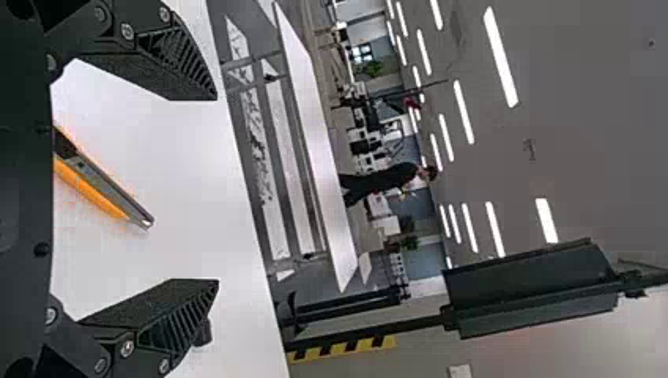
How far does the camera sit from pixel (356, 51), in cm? approx. 1219.1 cm
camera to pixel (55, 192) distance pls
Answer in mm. approx. 303 mm
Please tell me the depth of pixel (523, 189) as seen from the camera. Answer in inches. approx. 180.0 in
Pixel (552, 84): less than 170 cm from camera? no
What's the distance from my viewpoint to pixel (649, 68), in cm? approx. 208.5 cm
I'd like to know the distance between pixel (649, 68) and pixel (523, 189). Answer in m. approx. 2.663 m
